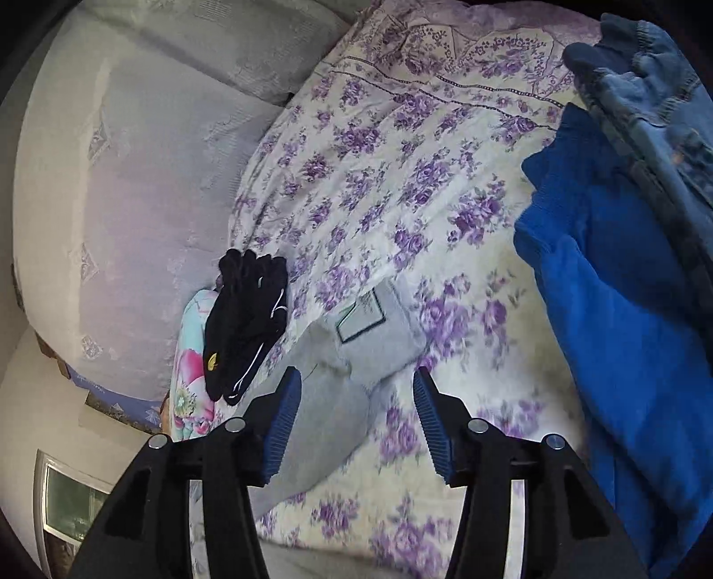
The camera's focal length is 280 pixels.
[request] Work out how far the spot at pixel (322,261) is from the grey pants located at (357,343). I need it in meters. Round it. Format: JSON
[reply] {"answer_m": 0.19}
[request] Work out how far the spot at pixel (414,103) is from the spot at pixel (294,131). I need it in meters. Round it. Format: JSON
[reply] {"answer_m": 0.25}
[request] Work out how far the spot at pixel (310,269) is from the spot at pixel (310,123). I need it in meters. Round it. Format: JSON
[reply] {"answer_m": 0.28}
